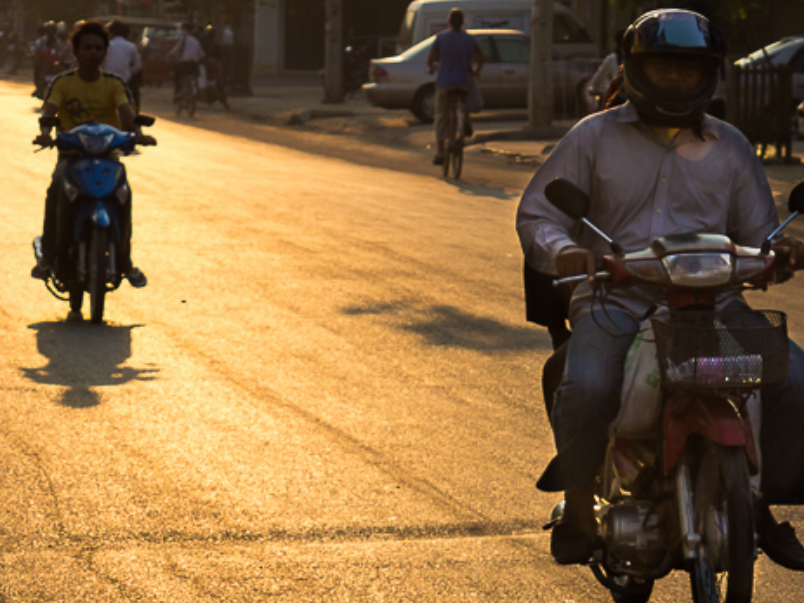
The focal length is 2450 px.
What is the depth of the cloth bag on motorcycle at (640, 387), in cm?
641.0
